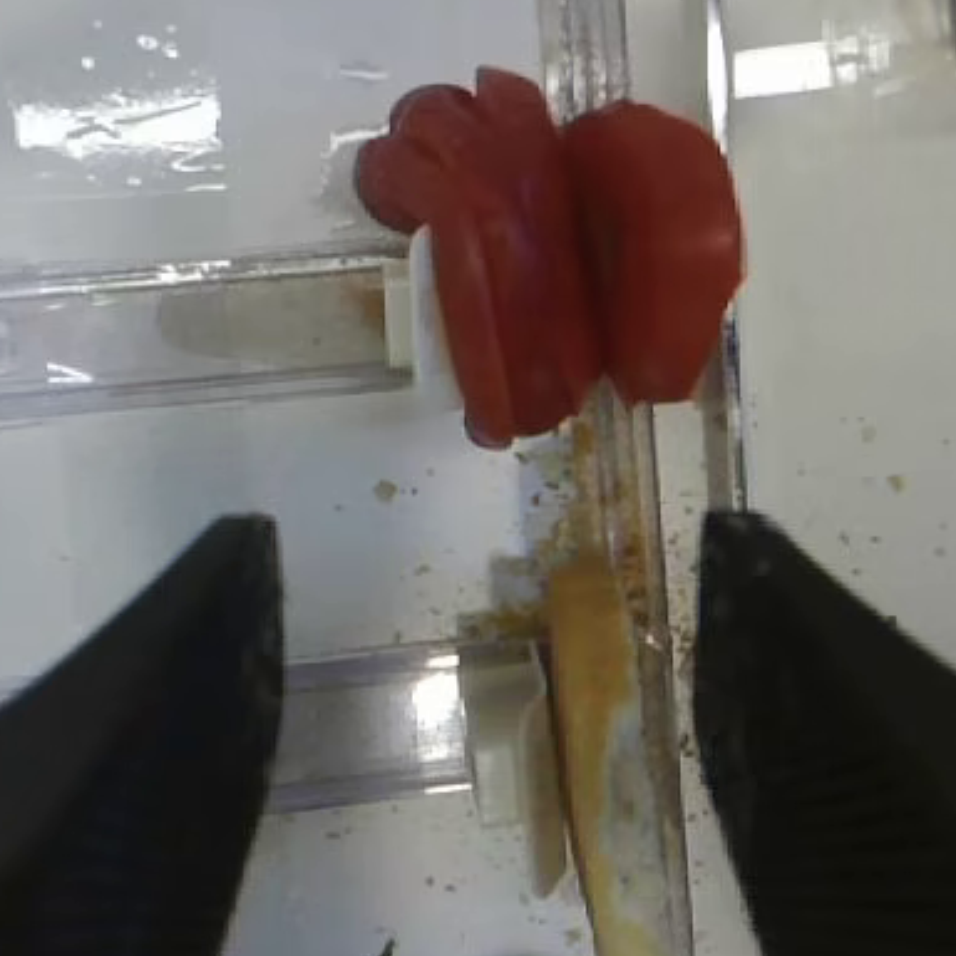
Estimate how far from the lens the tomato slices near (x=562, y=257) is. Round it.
25cm
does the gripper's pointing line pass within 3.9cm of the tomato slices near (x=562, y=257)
Yes
